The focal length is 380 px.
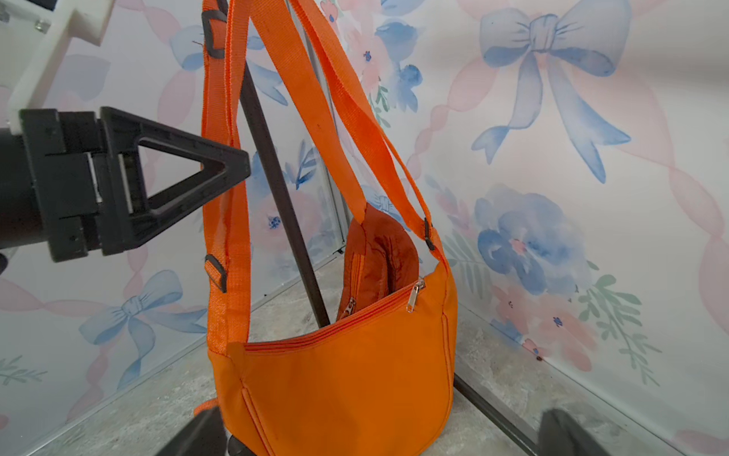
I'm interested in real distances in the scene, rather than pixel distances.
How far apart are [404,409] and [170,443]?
0.379 meters

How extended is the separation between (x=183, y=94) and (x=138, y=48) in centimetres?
7.3

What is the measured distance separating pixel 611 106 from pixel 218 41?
321 millimetres

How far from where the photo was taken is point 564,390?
45.7cm

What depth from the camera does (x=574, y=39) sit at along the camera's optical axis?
1.039ft

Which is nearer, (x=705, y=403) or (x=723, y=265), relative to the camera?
(x=723, y=265)

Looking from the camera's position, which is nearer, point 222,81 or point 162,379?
point 222,81

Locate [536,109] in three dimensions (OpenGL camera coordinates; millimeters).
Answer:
(174, 112, -372)

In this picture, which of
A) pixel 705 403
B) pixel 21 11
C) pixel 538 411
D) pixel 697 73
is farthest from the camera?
pixel 538 411

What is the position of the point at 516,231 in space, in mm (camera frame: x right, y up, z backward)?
(188, -3, -461)

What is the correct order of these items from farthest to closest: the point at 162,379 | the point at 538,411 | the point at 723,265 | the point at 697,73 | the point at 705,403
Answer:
the point at 162,379 → the point at 538,411 → the point at 705,403 → the point at 723,265 → the point at 697,73

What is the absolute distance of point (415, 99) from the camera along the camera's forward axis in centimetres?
50.2

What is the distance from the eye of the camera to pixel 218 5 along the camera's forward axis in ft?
0.922

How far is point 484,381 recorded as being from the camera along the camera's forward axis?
487 mm

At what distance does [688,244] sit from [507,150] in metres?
0.186

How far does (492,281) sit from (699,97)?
318mm

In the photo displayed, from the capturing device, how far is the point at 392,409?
424mm

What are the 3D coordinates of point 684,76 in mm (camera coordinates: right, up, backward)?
(240, 105, -266)

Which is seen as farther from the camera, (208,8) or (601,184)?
(601,184)

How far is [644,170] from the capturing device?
12.40 inches

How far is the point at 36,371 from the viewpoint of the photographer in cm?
58.1

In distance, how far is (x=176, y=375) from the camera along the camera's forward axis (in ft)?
1.965

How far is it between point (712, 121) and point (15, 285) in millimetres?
764
